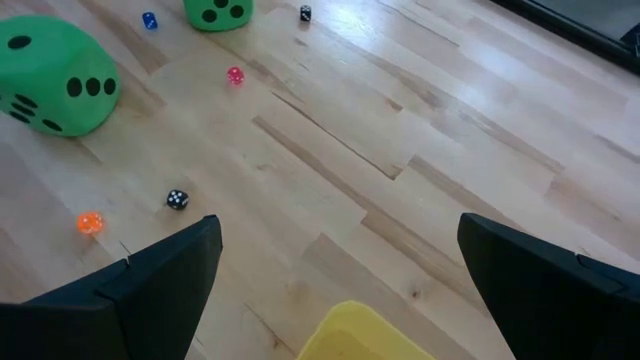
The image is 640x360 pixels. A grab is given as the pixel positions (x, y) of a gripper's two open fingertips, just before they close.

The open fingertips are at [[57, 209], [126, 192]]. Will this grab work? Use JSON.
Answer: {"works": false, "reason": "misses"}

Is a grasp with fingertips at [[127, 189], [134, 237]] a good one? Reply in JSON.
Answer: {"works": false, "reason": "misses"}

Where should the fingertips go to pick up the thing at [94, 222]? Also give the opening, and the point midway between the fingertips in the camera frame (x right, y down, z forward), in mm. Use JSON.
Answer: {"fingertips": [[74, 244], [110, 206]], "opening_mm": 40, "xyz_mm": [-195, 40, 279]}

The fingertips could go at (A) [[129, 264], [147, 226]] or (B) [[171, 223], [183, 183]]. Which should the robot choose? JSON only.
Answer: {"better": "B", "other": "misses"}

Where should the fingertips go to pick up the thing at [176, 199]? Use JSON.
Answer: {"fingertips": [[160, 201], [200, 204]]}

